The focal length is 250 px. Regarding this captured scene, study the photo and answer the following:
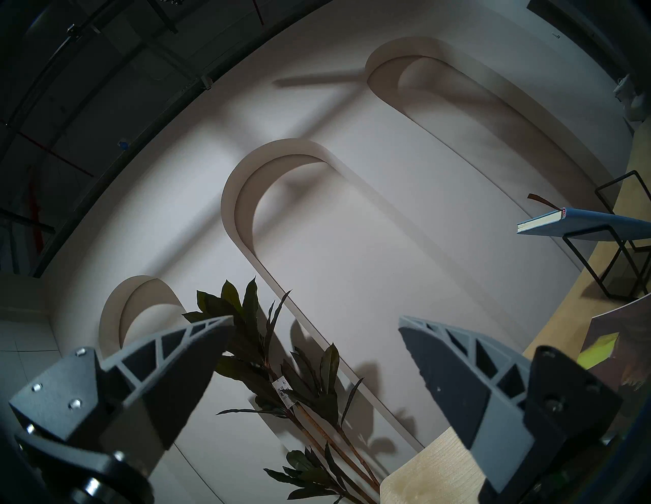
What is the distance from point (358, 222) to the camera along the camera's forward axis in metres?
1.543

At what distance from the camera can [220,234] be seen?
1.473 metres

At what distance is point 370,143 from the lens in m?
1.445

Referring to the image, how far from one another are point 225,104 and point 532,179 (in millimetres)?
2199

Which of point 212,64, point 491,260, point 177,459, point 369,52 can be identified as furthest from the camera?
point 212,64

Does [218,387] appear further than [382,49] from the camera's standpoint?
No

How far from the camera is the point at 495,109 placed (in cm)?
155.6

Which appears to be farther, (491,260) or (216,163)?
(216,163)

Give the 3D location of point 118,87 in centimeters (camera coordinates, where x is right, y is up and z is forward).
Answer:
(-243.8, 196.9, 240.9)

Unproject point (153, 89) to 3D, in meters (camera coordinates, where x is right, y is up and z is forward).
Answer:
(-1.862, 1.806, 2.391)

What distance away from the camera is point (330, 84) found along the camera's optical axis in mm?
1586

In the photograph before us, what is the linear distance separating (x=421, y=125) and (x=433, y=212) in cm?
74.7

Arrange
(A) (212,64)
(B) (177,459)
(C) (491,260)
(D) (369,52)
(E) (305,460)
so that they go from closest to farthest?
(E) (305,460) < (C) (491,260) < (B) (177,459) < (D) (369,52) < (A) (212,64)

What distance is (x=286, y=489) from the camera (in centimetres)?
122.9

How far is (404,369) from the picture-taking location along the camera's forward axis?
133.3 cm

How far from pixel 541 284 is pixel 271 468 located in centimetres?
182.9

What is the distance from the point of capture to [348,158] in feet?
4.754

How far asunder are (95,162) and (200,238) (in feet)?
8.086

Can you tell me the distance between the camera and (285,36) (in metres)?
1.780

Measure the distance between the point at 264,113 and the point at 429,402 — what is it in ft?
6.824

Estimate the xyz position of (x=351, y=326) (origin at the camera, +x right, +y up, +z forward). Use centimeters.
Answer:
(19.0, -44.8, 143.0)

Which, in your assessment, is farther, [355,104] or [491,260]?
[355,104]

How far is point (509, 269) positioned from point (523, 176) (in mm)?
729
